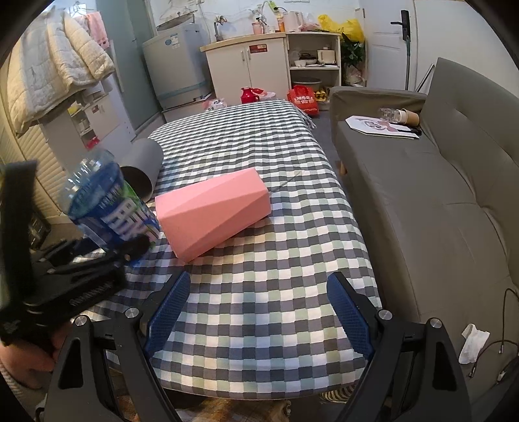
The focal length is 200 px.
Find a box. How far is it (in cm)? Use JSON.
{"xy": [212, 216], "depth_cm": 15.9}
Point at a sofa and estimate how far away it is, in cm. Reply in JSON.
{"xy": [421, 201], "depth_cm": 43.1}
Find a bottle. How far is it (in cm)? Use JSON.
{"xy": [107, 208], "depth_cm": 12.8}
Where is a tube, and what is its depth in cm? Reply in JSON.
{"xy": [142, 167], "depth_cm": 22.9}
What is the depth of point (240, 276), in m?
0.168
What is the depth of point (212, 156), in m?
0.307
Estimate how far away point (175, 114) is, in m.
1.678
